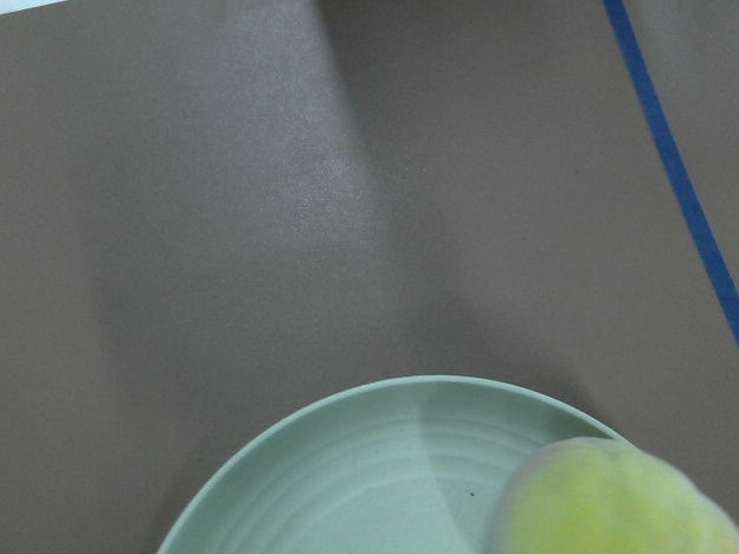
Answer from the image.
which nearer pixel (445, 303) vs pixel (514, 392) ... pixel (514, 392)
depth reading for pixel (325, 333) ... 10 in
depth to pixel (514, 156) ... 10 in
